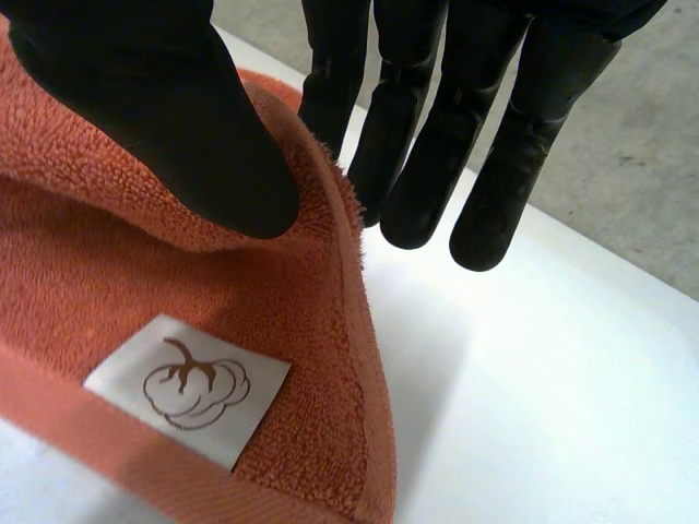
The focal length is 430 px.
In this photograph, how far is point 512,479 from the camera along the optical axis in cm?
25.9

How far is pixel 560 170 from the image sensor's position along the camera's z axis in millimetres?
575

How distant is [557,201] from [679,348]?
0.237 m

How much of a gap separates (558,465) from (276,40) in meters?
0.705

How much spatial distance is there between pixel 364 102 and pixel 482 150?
19.7 centimetres

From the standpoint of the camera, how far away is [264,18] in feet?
2.316

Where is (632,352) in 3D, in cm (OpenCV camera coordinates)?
(26.5, 8.7, 39.4)

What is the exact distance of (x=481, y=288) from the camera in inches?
16.00

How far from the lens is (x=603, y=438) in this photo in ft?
0.990

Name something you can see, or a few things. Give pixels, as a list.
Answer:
- towel [78,251]
- white label [187,383]

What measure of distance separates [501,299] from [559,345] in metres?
0.062

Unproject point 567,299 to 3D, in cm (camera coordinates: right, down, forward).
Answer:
(22.6, 4.2, 43.7)

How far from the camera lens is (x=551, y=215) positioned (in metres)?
0.596

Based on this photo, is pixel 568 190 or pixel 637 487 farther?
pixel 568 190

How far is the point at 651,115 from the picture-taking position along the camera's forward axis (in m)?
0.513

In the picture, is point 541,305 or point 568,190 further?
point 568,190

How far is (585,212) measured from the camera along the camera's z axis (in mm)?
576

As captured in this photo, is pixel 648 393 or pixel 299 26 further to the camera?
pixel 299 26
